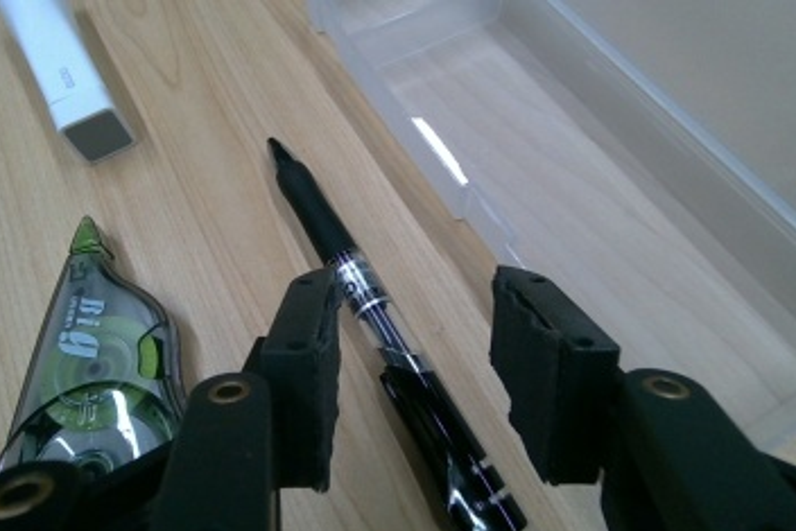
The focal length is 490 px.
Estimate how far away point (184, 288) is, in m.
0.154
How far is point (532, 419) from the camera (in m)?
0.078
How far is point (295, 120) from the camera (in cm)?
18.1
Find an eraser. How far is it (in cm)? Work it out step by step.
Location: (91, 123)
Edge pixels: (40, 84), (91, 59)
Size in the image = √((91 − 40)² + (84 − 59)²) = 57 px
Real size ≈ 1.9 cm
Distance from the camera = focal length × real size / size in the image = 490 × 1.9 / 57 = 16.3 cm
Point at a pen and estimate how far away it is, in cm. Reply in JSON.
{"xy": [482, 511], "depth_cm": 12.0}
